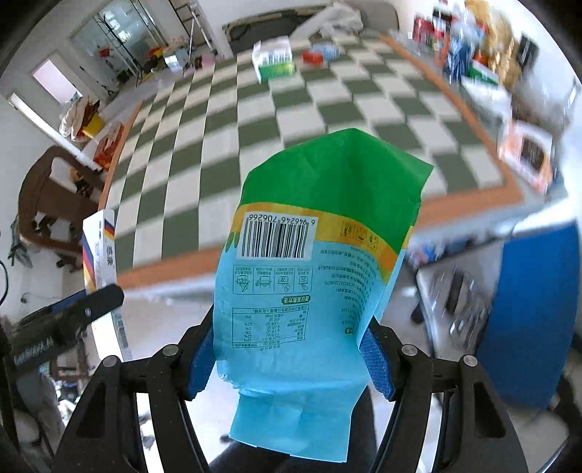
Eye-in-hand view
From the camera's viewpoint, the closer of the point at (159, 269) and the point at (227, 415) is the point at (159, 269).
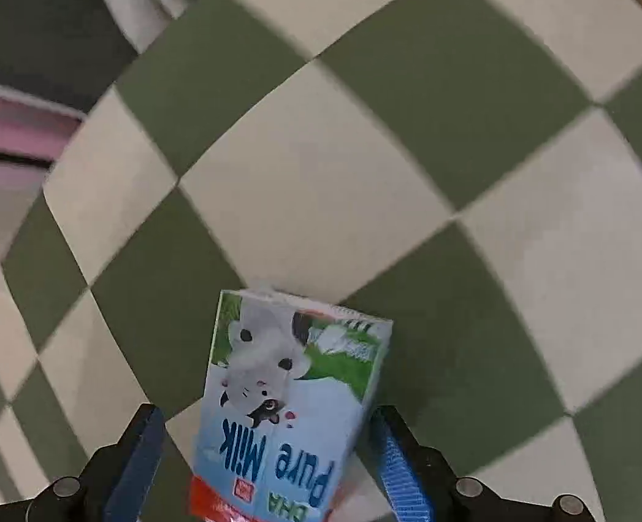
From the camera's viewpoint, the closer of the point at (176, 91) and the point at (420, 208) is the point at (420, 208).
